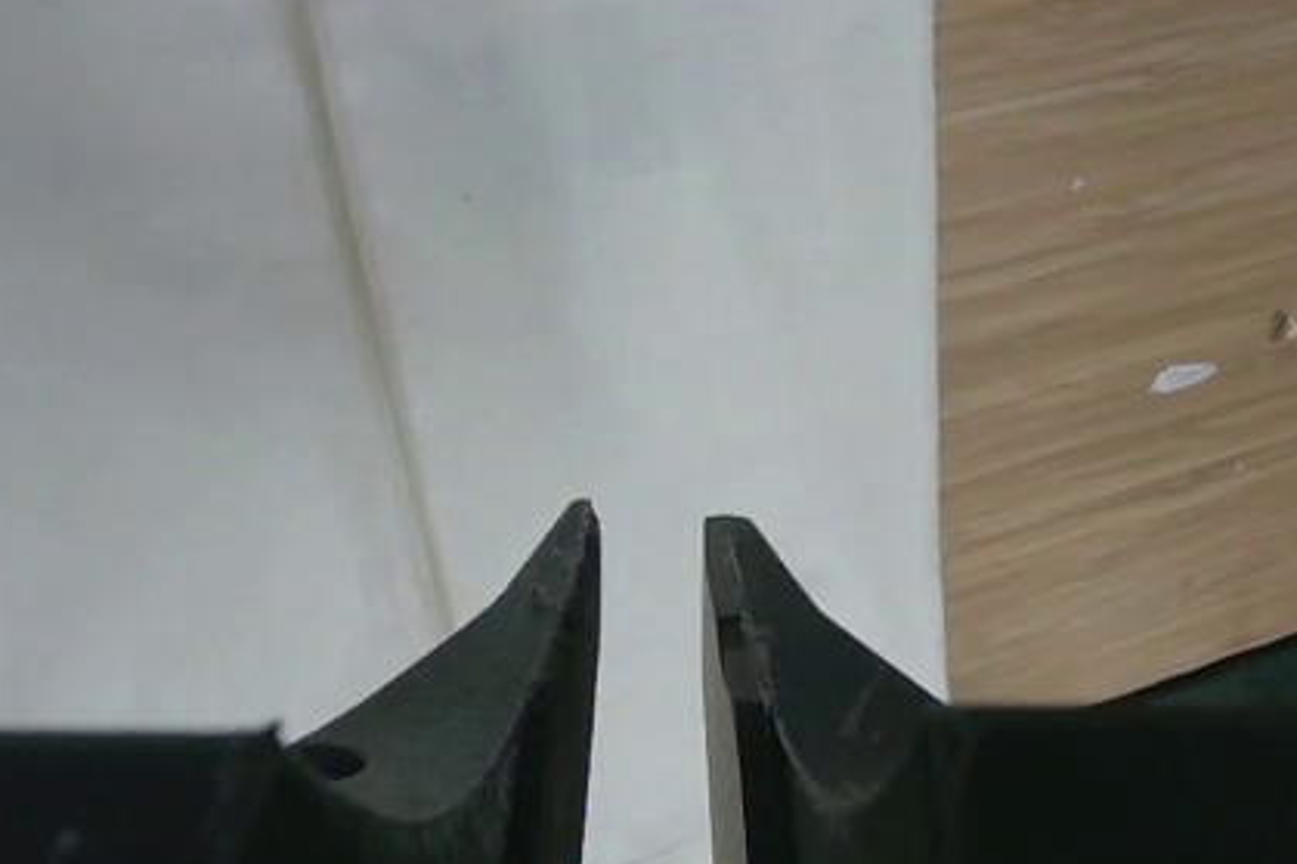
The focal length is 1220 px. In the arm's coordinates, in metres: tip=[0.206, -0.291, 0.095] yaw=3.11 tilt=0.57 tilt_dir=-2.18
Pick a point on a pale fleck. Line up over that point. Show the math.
Pale fleck: pixel (1180, 376)
Spot straight below the gripper: (513, 326)
Error right in the image ≈ 0.154 m
Error up in the image ≈ -0.030 m
Image right, in the arm's axes = (cos(yaw), sin(yaw)) = (cos(3.11), sin(3.11)) = (-1.000, 0.032)
Image up, in the arm's axes = (-sin(yaw), cos(yaw)) = (-0.032, -1.000)
Move = error right × image right + error up × image up = 0.154 × (-1.000, 0.032) + (-0.030) × (-0.032, -1.000) = (-0.153, 0.035) m
Goal = tip + move = (0.206, -0.291) + (-0.153, 0.035) = (0.053, -0.256) m
Distance to move = √((-0.153)² + 0.035²) = 0.157 m
Lined up before moving (within 0.02 m)? 0.157 ≥ 0.02, so no
